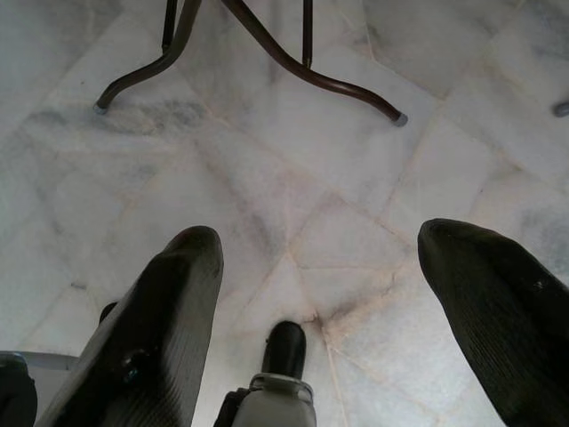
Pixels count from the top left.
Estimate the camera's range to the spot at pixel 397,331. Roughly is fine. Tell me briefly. About 63 centimetres.
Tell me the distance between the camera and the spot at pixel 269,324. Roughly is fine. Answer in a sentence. The spot at pixel 269,324 sits about 65 centimetres away.
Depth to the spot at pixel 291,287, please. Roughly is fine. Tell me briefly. Approximately 66 centimetres.
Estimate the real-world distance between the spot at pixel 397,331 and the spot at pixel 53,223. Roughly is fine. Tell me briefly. About 69 centimetres.
